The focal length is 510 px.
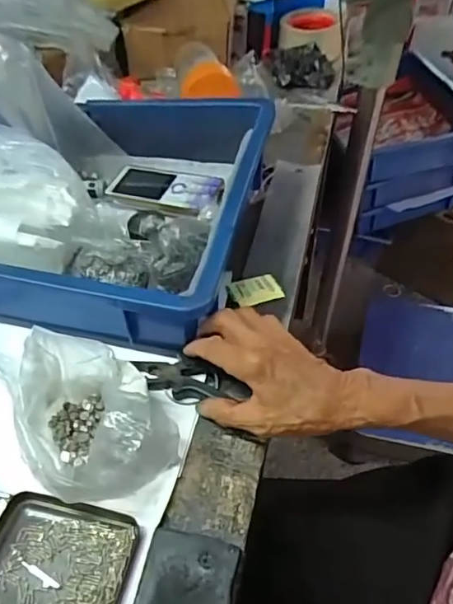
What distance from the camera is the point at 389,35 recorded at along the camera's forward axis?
0.795 metres

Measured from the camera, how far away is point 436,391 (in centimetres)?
36.1

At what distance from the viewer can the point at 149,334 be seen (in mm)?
455

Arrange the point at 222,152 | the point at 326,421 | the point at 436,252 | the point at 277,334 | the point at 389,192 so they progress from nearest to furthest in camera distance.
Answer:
the point at 326,421, the point at 277,334, the point at 222,152, the point at 389,192, the point at 436,252

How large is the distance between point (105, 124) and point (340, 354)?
1.123m

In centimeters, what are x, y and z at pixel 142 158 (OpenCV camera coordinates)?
(-10.1, -16.2, 63.6)

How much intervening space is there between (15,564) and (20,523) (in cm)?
2.8

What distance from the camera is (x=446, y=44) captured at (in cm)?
235.4

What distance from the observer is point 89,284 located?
39.4 centimetres

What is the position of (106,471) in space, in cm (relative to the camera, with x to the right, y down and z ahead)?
(-8.2, 11.7, 33.1)

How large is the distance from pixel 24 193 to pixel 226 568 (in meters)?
0.369

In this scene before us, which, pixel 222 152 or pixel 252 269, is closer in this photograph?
pixel 252 269

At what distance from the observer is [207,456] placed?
0.365 m

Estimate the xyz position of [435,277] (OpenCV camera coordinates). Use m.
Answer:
(0.544, -0.049, 1.475)

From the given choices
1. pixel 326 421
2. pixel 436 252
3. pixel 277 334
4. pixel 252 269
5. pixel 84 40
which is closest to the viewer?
pixel 326 421

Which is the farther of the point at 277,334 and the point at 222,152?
the point at 222,152

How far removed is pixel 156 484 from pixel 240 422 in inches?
2.90

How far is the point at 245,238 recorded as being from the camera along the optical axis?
60.7 cm

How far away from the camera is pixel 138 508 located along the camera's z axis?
1.083 ft

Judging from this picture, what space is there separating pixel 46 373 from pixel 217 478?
0.470 feet

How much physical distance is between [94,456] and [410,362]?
1.011m

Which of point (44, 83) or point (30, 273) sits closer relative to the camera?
point (30, 273)

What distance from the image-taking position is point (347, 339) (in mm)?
1594
